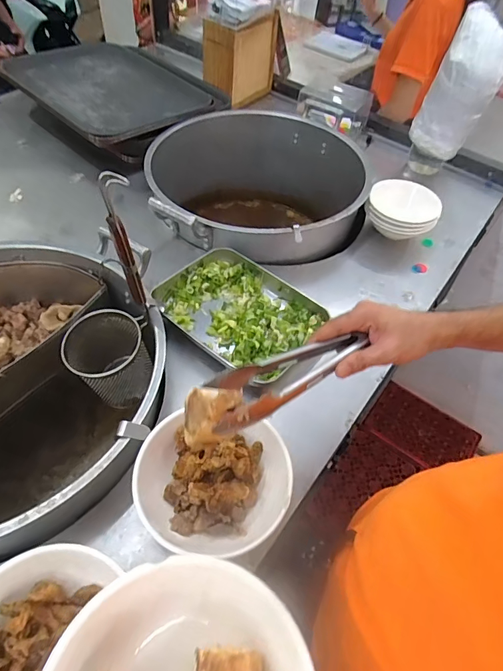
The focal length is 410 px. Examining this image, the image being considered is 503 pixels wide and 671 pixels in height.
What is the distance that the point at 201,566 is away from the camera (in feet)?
1.06

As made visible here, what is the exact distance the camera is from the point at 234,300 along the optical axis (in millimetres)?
717

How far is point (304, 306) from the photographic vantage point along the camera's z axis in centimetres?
69.5

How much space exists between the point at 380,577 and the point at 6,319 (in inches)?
27.64

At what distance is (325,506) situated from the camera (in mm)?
1356

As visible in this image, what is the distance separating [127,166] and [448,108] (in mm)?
733

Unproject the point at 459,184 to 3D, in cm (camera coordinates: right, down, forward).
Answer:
(52.7, -38.3, 104.0)

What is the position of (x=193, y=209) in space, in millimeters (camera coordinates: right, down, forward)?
(-162, -355, 1156)

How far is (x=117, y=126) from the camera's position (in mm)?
916

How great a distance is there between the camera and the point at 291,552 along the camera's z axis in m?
1.24

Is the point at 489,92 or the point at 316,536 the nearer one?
the point at 489,92

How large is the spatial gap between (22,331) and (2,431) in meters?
0.18

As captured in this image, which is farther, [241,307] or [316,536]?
[316,536]

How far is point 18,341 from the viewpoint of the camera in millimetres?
705

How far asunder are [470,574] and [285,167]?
3.268 ft

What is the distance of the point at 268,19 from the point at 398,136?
45.7cm

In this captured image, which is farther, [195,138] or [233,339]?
[195,138]

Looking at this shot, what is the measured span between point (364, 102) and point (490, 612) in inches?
45.47

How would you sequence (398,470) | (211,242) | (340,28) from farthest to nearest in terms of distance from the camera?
(340,28), (398,470), (211,242)

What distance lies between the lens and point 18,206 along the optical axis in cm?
86.2

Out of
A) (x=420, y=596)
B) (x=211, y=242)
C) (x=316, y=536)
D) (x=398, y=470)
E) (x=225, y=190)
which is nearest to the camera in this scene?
(x=420, y=596)

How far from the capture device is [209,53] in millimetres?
1069

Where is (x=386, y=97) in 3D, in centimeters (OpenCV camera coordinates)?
(40.9, -72.2, 124.6)
